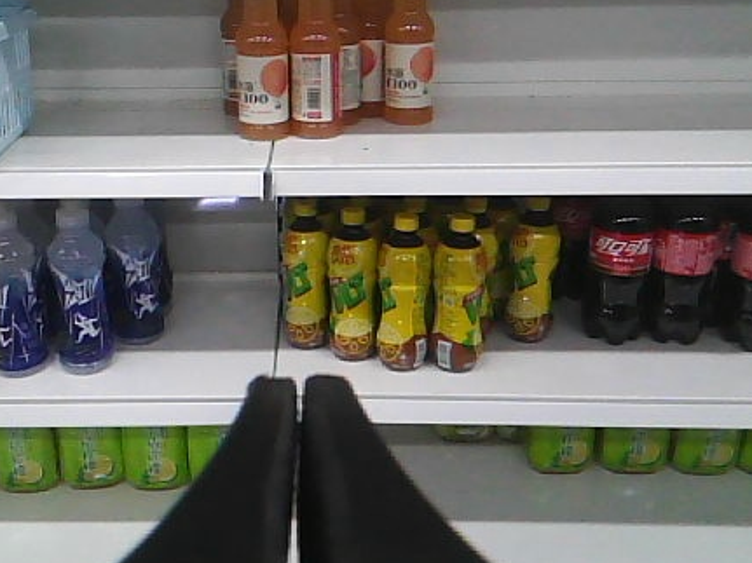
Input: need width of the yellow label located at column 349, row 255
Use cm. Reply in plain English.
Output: A gripper closing on the yellow label located at column 349, row 255 needs an opening of about 5.6 centimeters.
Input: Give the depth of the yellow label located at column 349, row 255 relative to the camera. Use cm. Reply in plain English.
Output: From where the picture was taken, the yellow label located at column 349, row 255 is about 108.4 centimeters away.
